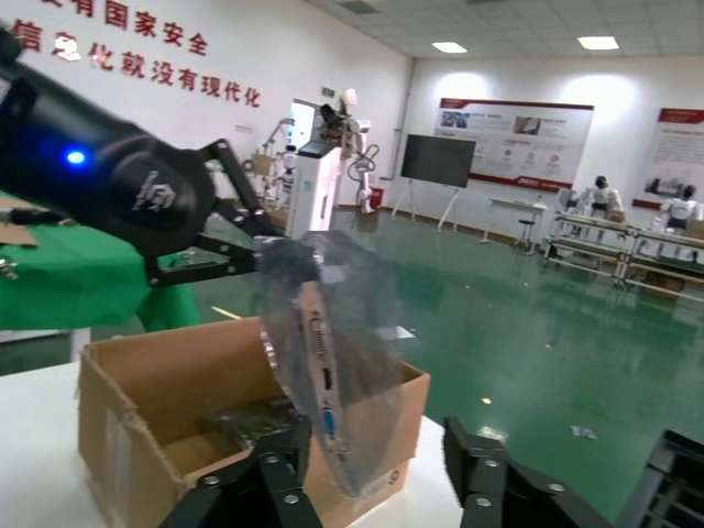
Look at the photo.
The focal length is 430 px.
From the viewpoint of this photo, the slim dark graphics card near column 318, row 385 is 7.7 inches away.
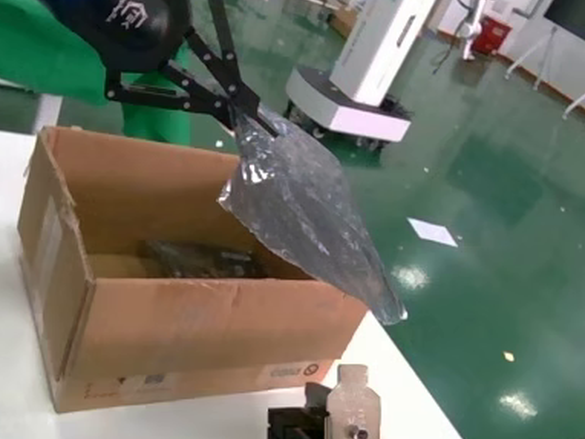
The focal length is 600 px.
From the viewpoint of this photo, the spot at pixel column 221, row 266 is 30.8 inches away.
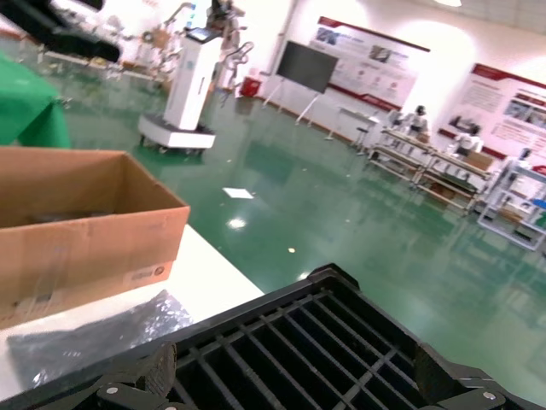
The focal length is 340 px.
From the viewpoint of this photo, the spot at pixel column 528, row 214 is 204.9 inches away.
